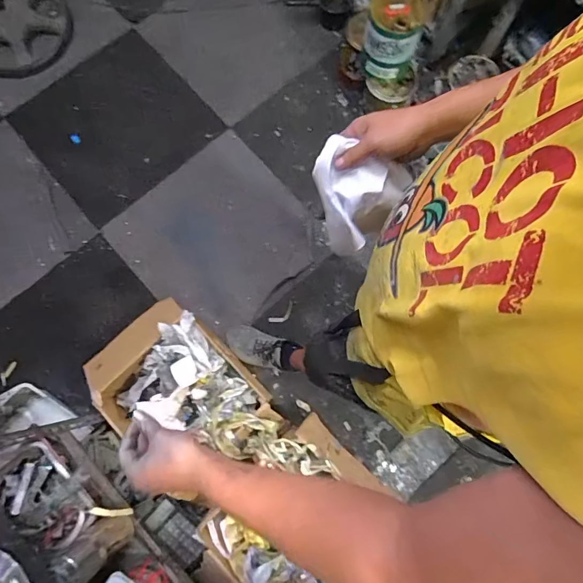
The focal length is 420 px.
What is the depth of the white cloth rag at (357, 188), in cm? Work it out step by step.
Edges: (391, 162), (337, 256)
Actual span ≈ 15.6 cm
Span in the image = √((391 - 337)² + (256 - 162)²) = 108 px
Distance = focal length · actual span / span in the image = 420 · 15.6 / 108 = 60.7 cm
